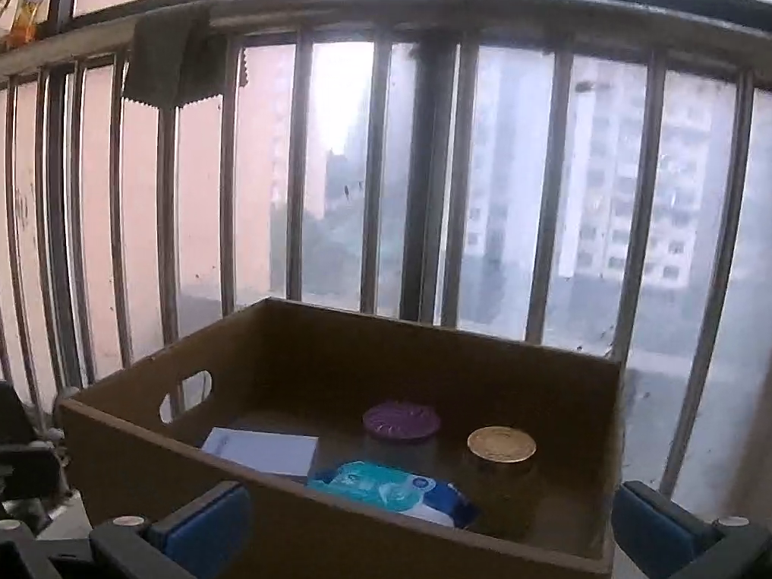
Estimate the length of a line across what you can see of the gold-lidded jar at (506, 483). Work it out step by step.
Real size ≈ 5.4 cm
Endpoints: (463, 482), (531, 484)
Size in pixels = √((531 - 463)² + (484 - 482)²) = 68 px
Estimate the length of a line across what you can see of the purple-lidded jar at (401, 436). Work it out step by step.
Real size ≈ 6.2 cm
Endpoints: (364, 431), (436, 441)
Size in pixels = √((436 - 364)² + (441 - 431)²) = 73 px
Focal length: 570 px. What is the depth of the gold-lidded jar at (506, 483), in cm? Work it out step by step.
Distance from the camera = focal length × real size / size in pixels = 570 × 5.4 / 68 = 45.3 cm
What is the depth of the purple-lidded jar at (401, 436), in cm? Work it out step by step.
Distance from the camera = focal length × real size / size in pixels = 570 × 6.2 / 73 = 48.4 cm
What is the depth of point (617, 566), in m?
0.405
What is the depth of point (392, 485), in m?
0.391
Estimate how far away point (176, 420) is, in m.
0.477
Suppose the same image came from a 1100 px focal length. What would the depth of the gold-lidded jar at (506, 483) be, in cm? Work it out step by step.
Distance from the camera = focal length × real size / size in pixels = 1100 × 5.4 / 68 = 87.4 cm
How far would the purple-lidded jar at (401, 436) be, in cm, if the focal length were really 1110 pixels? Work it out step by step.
Distance from the camera = focal length × real size / size in pixels = 1110 × 6.2 / 73 = 94.3 cm
